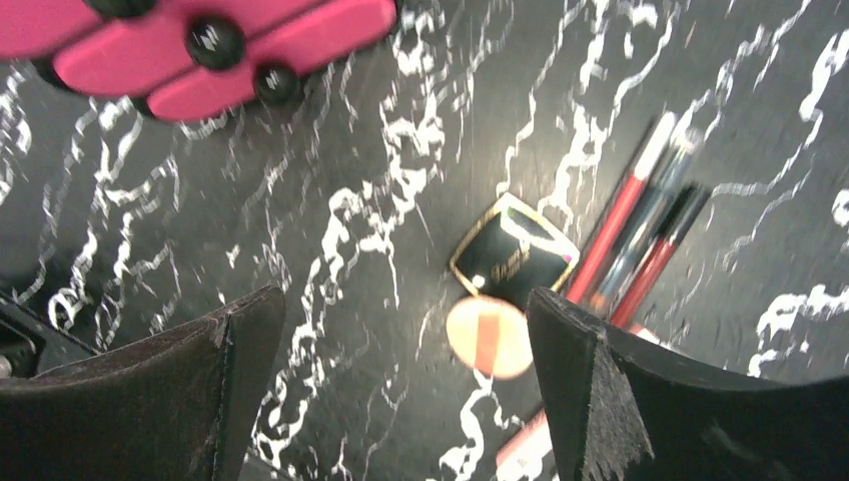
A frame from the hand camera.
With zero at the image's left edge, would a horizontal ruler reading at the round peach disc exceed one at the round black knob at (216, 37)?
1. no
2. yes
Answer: 2
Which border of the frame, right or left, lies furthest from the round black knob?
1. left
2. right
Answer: 2
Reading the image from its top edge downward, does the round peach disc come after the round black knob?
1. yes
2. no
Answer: 1
